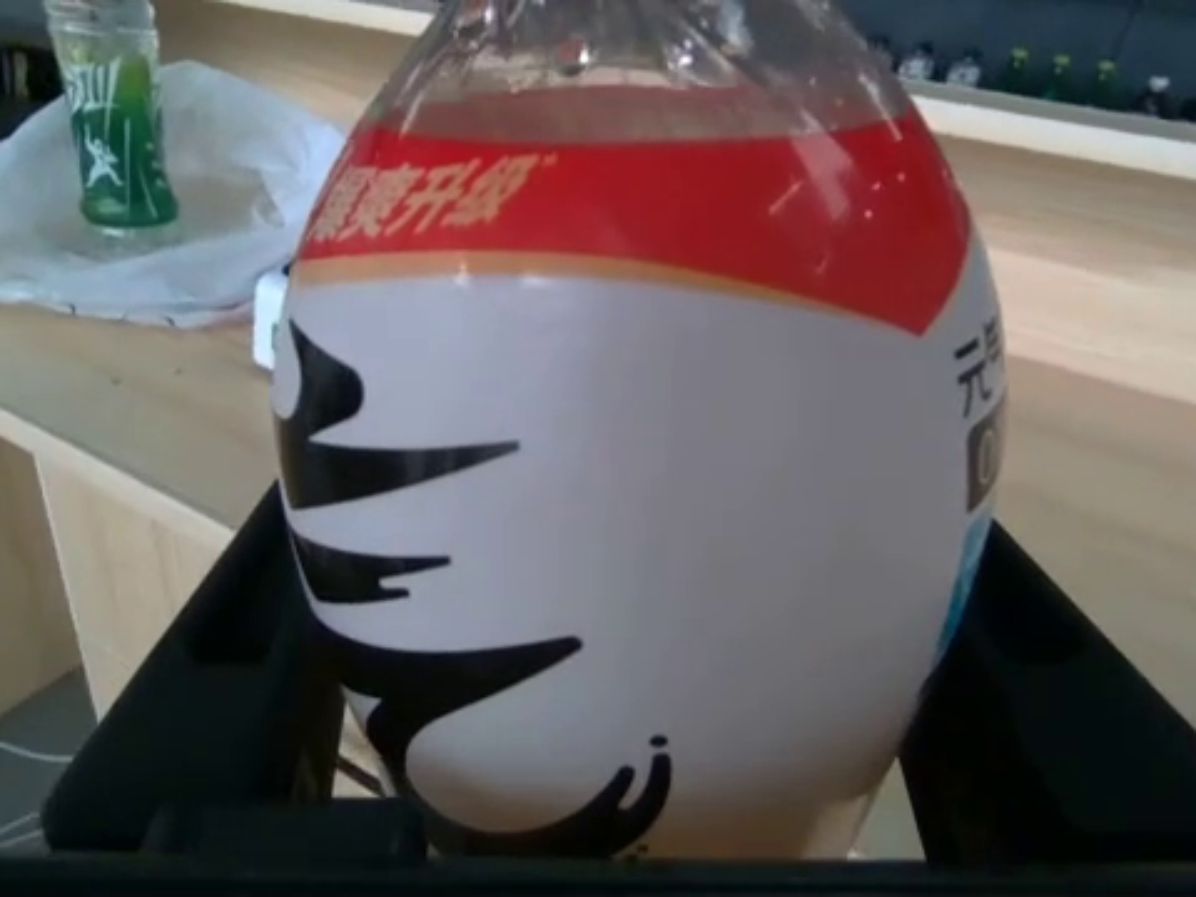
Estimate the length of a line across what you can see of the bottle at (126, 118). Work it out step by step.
Real span ≈ 6.0 cm
Edge pixels: (73, 127), (157, 114)
Span in pixels = √((157 - 73)² + (127 - 114)²) = 85 px
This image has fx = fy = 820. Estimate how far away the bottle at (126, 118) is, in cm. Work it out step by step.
Distance = focal length · real span / span in pixels = 820 · 6.0 / 85 = 57.9 cm
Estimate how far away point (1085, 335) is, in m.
0.612
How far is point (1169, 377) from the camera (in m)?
0.595
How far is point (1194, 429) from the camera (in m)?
0.551
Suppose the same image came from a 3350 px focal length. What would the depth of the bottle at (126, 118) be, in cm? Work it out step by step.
Distance = focal length · real span / span in pixels = 3350 · 6.0 / 85 = 236.5 cm
